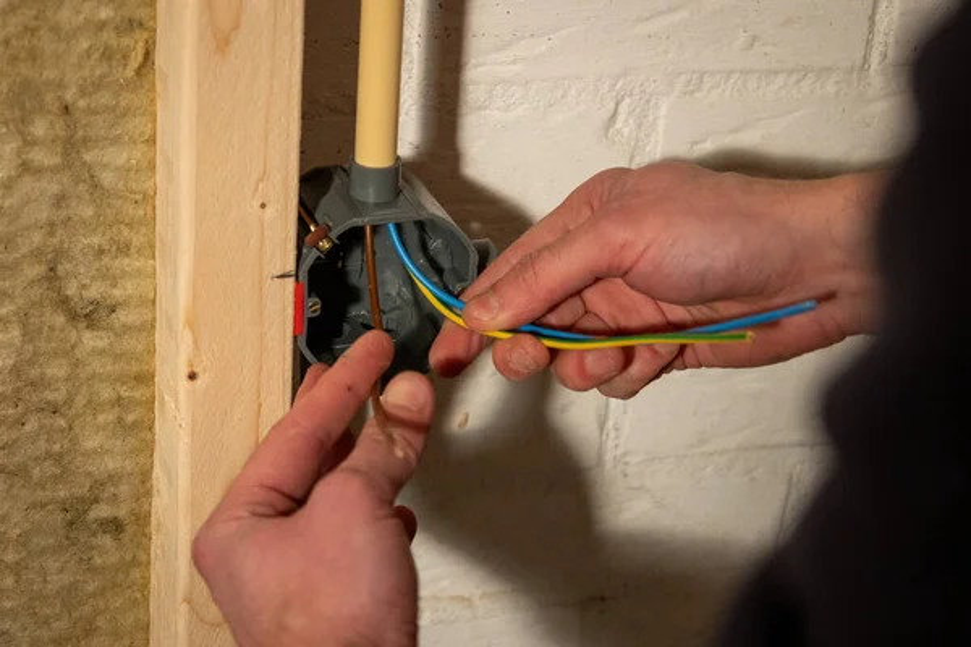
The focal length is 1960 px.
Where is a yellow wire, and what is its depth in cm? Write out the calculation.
Position in the image: (557, 342)
Endpoints: (415, 283), (751, 335)
Apparent size = √((751 - 415)² + (335 - 283)²) = 340 px
Physical size ≈ 12.9 cm
Depth = focal length · physical size / apparent size = 1960 · 12.9 / 340 = 74.4 cm
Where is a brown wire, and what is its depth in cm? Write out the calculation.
Position in the image: (376, 327)
Endpoints: (368, 225), (395, 452)
Apparent size = √((395 - 368)² + (452 - 225)²) = 229 px
Physical size ≈ 8.2 cm
Depth = focal length · physical size / apparent size = 1960 · 8.2 / 229 = 70.2 cm
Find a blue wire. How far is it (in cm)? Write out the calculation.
Position in the image: (586, 337)
Endpoints: (405, 266), (813, 308)
Apparent size = √((813 - 405)² + (308 - 266)²) = 410 px
Physical size ≈ 15.2 cm
Depth = focal length · physical size / apparent size = 1960 · 15.2 / 410 = 72.7 cm
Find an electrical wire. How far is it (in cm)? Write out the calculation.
Position in the image: (588, 340)
Endpoints: (419, 288), (814, 308)
Apparent size = √((814 - 419)² + (308 - 288)²) = 396 px
Physical size ≈ 14.9 cm
Depth = focal length · physical size / apparent size = 1960 · 14.9 / 396 = 73.7 cm
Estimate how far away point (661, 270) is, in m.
0.765
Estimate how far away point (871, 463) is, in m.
0.525
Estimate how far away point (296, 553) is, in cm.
65.9
